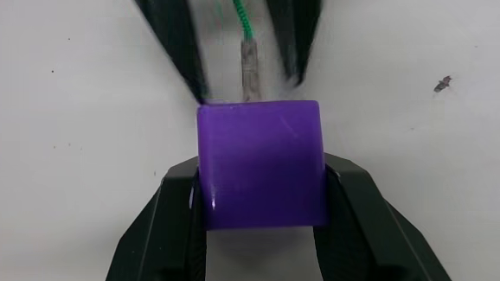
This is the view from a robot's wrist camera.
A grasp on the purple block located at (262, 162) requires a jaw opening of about 29 millimeters.
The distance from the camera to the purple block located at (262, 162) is 77 millimeters.
